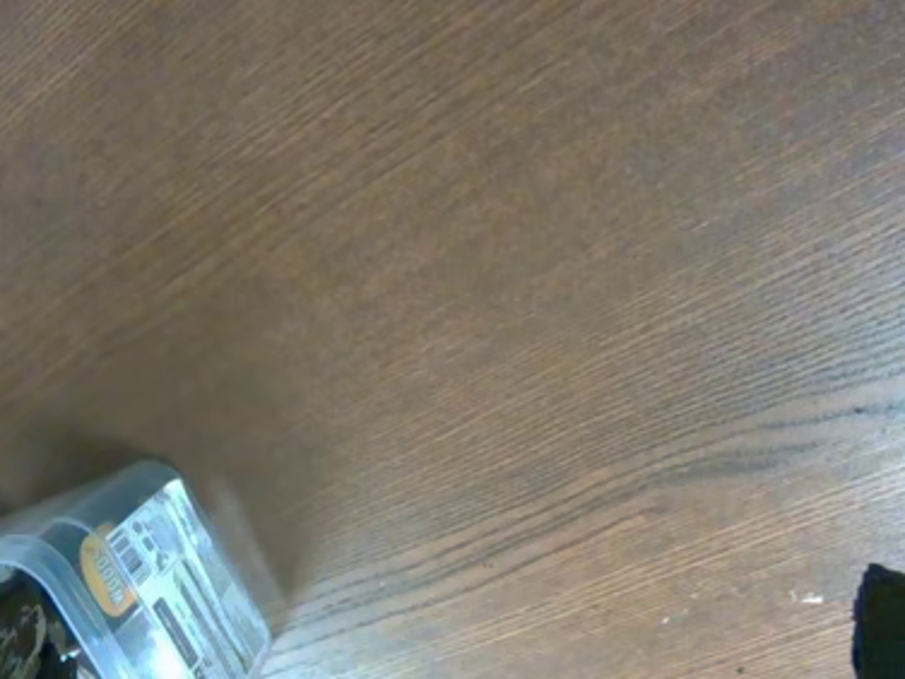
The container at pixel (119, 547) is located 9 in from the end effector's fingertips.
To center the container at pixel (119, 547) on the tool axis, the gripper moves 5 in to the left and 5 in down.
